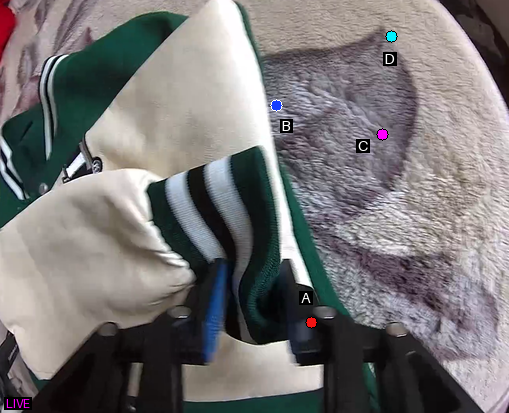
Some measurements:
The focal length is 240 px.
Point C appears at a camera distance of 19.2 centimetres.
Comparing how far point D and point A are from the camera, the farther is point D.
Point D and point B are 15.8 centimetres apart.
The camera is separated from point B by 21.3 centimetres.
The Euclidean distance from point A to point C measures 18.5 centimetres.
